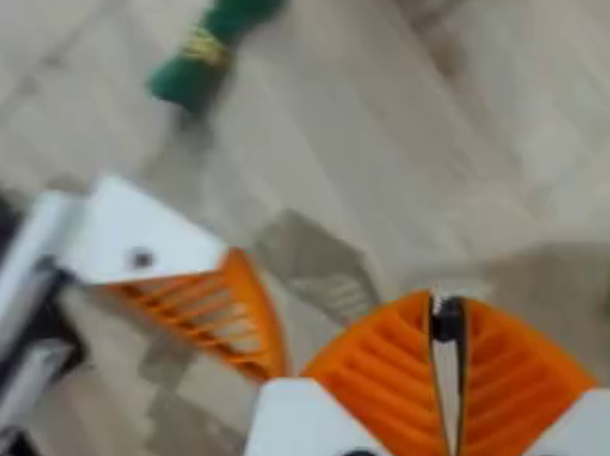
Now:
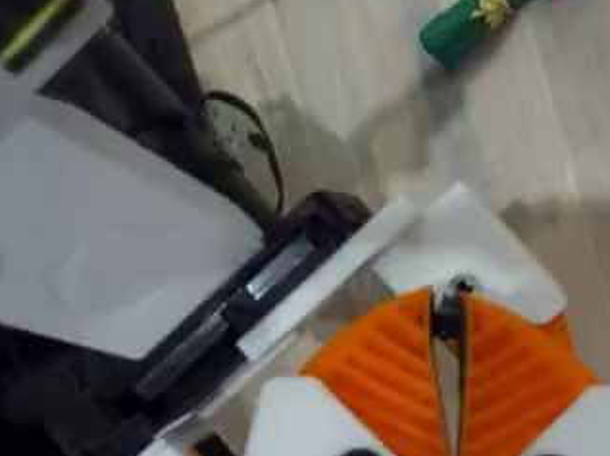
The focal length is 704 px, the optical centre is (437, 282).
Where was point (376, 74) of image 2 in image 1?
[133, 133]
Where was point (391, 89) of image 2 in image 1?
[150, 142]
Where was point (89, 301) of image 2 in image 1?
out of view
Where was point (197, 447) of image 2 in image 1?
out of view
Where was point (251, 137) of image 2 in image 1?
hidden
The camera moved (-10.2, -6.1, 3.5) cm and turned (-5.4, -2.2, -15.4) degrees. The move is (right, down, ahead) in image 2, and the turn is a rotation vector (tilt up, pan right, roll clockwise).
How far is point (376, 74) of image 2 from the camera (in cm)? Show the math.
In image 1: (133, 133)
Lens distortion: small
With the camera's turn undone = (133, 133) rotated by (5.4, 2.2, 15.4) degrees = (216, -8)
Shift in x = 216 − 376 = -160 px
Pixels from centre = 216 − 437 = -221 px
Depth = (focal length × move right − pixels from centre × move ahead) / shift = (704 × (-10.2) − (-221) × 3.5) / (-160) = (-7180.8 − (-773.5)) / (-160) = -6407.3 / (-160) = 40.0 cm
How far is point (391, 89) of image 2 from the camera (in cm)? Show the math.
In image 1: (150, 142)
Lens distortion: small
With the camera's turn undone = (150, 142) rotated by (5.4, 2.2, 15.4) degrees = (230, 5)
Shift in x = 230 − 391 = -161 px
Pixels from centre = 230 − 437 = -207 px
Depth = (focal length × move right − pixels from centre × move ahead) / shift = (704 × (-10.2) − (-207) × 3.5) / (-161) = (-7180.8 − (-724.5)) / (-161) = -6456.3 / (-161) = 40.1 cm
